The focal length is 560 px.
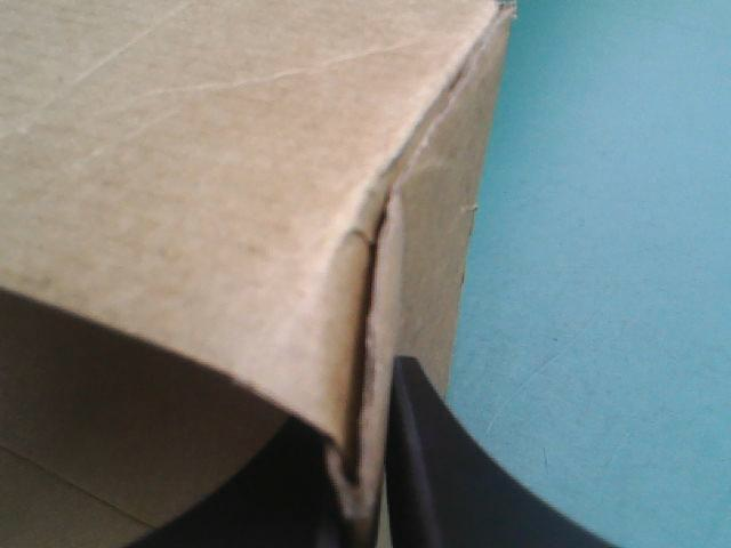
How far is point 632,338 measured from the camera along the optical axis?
26.5cm

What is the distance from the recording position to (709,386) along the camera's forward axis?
0.251 m

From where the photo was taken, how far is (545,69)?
1.193 ft

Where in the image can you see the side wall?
(428, 263)

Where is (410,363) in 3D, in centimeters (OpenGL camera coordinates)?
(0.9, -2.3, -11.3)

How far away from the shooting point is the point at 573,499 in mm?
230

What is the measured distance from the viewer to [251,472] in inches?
2.98

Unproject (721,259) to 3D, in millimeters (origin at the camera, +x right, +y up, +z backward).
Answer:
(177, -6, -283)

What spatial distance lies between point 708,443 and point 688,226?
0.365 ft

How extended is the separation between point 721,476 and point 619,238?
4.61 inches

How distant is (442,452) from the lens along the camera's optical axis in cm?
8.2

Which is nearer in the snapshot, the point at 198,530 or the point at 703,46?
the point at 198,530

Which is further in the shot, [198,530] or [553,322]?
[553,322]

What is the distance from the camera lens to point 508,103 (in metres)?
0.350

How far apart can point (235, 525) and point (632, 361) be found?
240mm

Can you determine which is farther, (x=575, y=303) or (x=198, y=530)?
(x=575, y=303)

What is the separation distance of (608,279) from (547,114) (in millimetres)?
114

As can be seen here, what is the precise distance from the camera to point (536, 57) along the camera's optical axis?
369 millimetres
